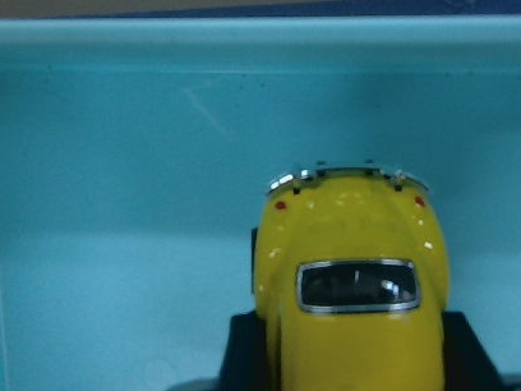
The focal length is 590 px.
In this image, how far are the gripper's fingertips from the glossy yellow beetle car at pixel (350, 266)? It's 1.4 inches.
